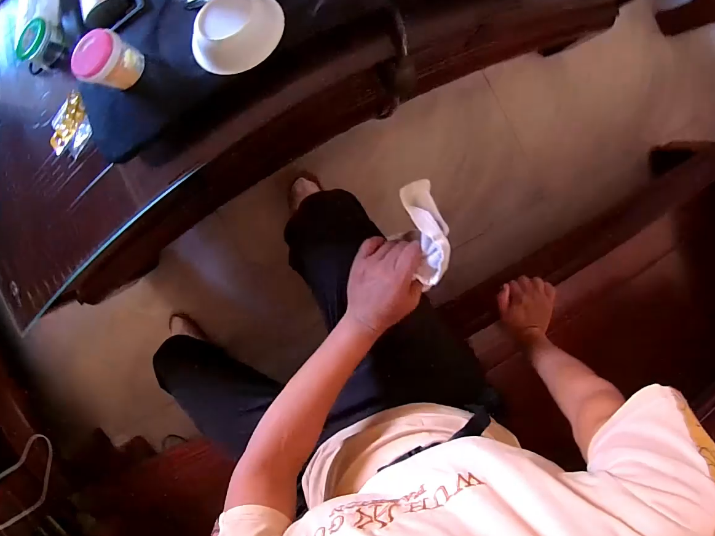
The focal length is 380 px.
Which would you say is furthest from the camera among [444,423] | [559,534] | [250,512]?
[444,423]

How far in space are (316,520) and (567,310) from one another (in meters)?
0.568

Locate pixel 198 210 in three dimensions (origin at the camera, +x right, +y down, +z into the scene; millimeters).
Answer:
(-299, -110, 660)

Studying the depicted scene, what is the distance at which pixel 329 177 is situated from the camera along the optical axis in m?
1.012

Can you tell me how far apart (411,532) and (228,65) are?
0.444 meters

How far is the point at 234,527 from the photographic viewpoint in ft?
0.839

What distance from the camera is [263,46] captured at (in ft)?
1.114

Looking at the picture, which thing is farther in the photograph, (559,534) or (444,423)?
(444,423)

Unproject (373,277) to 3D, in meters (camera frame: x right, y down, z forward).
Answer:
(0.019, 0.011, 0.446)

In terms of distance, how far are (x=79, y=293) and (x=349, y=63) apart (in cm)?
65.5

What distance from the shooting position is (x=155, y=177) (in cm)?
40.8

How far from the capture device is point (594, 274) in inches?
24.00

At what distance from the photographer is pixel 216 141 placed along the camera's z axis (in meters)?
0.416

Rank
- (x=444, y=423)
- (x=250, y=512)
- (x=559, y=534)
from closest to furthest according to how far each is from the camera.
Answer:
1. (x=559, y=534)
2. (x=250, y=512)
3. (x=444, y=423)

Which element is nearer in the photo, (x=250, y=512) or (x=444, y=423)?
(x=250, y=512)

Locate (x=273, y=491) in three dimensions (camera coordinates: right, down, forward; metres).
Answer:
(-0.086, 0.212, 0.313)

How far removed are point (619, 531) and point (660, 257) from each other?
0.718 m

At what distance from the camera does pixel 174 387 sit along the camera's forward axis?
1.905 feet

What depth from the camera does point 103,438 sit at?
45.81 inches

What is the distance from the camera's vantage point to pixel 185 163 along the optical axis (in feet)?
1.370

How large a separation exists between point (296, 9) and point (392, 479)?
0.482 metres

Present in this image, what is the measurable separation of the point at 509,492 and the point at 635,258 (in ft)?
2.077
